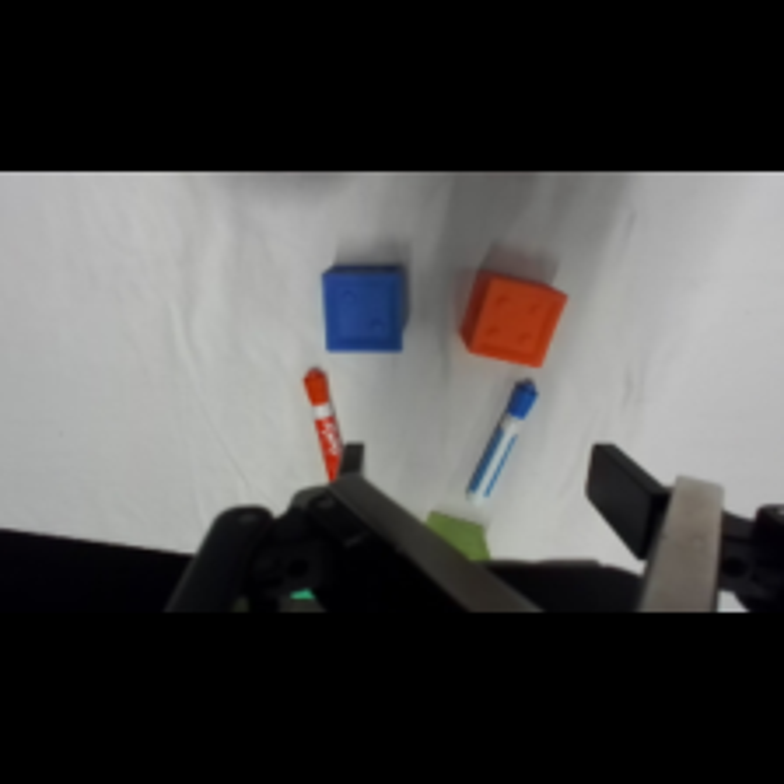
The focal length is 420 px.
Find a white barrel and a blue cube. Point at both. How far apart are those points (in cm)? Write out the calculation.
White barrel: pixel (502, 442), depth ≈ 37.5 cm
Blue cube: pixel (365, 309), depth ≈ 28.8 cm
Gap across the image ≈ 15.2 cm
Depth gap = 37.5 − 28.8 = 8.7 cm
Total distance = √(gap across the image² + depth gap²) = √(15.2² + 8.7²) = 17.5 cm
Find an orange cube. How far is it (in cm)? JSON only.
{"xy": [512, 320], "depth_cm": 28.7}
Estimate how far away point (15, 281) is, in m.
0.336
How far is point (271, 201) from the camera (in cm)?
31.1
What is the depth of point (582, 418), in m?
0.380
